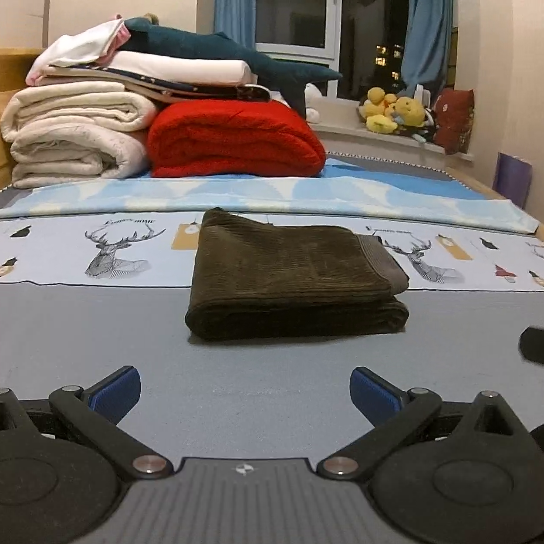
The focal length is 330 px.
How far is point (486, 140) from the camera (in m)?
1.229
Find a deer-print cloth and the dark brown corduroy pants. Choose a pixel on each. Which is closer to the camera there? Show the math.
Deer-print cloth: at (116, 252), depth ≈ 58.0 cm
Dark brown corduroy pants: at (295, 283), depth ≈ 41.1 cm
Depths: 41.1 < 58.0
Closer to the camera: dark brown corduroy pants
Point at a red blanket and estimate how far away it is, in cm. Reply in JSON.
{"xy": [234, 139], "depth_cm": 90.7}
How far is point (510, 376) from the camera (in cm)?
33.8
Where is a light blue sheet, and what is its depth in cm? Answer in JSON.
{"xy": [256, 196], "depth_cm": 84.6}
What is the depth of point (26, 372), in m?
0.326
